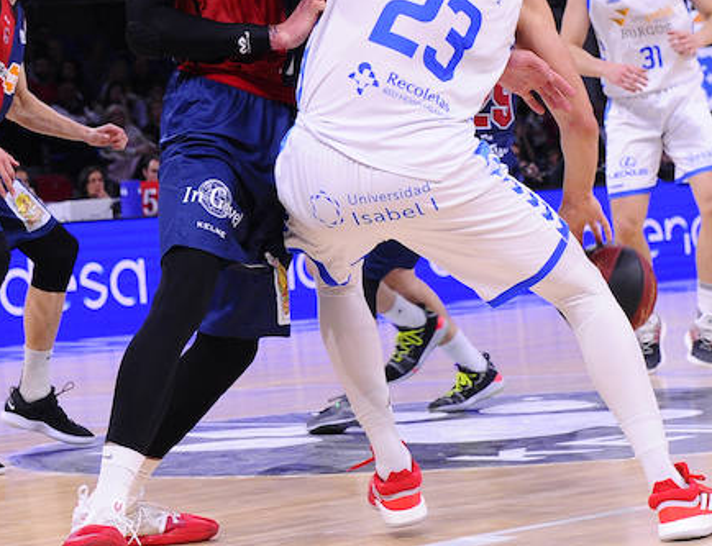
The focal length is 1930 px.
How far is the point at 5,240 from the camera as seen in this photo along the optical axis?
717 cm

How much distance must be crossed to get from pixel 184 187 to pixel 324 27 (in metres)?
0.51

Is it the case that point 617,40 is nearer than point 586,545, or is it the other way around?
point 586,545

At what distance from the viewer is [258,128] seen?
15.6ft

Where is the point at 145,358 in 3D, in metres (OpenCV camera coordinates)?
(-0.48, 0.20, 4.43)

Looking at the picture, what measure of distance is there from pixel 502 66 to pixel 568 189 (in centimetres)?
39

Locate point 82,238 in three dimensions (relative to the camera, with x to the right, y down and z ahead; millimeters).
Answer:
(-2028, -256, 14292)

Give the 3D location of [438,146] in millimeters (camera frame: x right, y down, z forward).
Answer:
(194, -295, 4501)

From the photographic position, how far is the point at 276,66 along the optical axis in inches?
191

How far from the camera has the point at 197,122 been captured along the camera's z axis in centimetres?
471

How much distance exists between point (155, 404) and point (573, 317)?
1042 mm

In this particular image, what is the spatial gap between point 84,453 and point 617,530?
9.86 ft

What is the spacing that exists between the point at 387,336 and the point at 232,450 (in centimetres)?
565

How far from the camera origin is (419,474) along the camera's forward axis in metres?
4.98

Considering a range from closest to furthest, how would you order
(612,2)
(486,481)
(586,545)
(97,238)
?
(586,545) < (486,481) < (612,2) < (97,238)

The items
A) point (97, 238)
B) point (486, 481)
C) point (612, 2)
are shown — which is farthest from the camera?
point (97, 238)

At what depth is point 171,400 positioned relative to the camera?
4856 millimetres

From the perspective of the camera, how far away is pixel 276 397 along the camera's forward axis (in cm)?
893

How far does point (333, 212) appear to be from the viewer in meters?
4.51

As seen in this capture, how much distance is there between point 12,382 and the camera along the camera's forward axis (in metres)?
10.5

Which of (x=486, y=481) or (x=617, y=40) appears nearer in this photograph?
(x=486, y=481)

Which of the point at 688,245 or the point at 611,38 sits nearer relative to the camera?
the point at 611,38

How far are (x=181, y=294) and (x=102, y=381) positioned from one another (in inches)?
234
